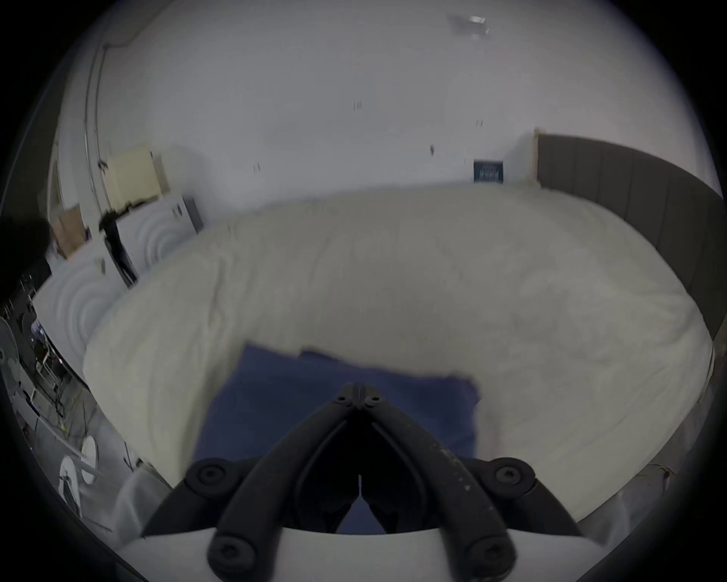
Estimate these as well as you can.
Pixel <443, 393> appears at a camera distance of 16 cm.
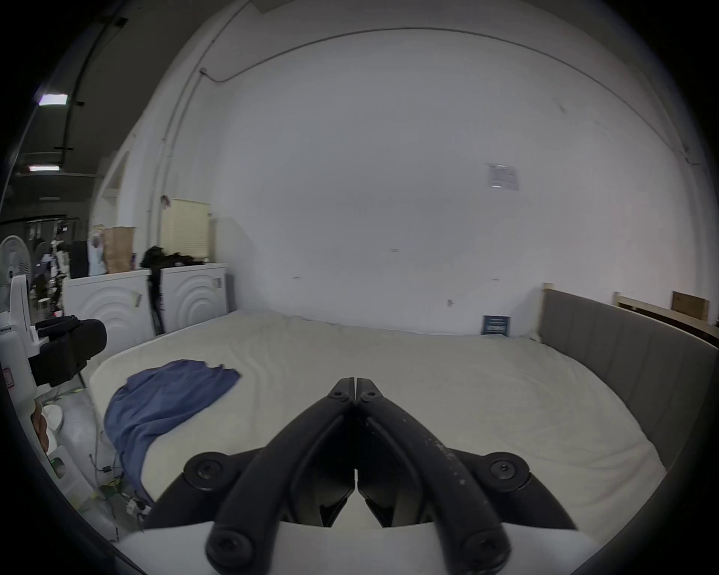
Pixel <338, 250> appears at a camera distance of 129 cm.
